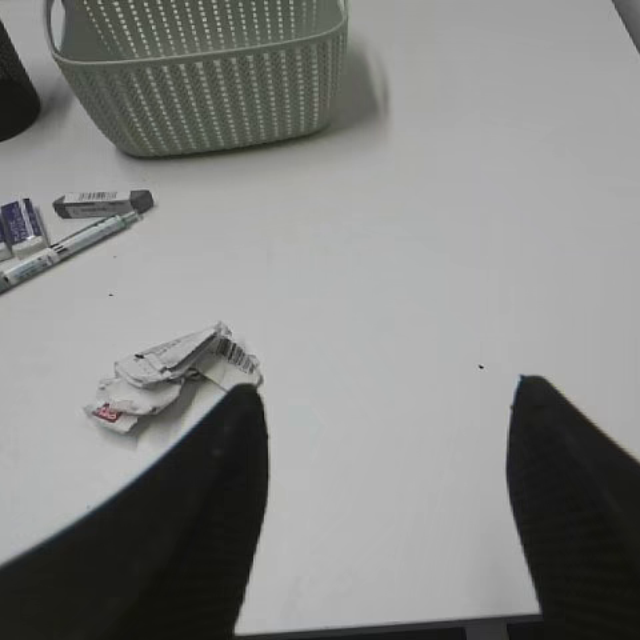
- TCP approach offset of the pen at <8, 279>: 29.2 cm
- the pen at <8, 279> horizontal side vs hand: Left
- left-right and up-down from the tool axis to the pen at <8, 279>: Left by 23.7 cm, down by 9.1 cm
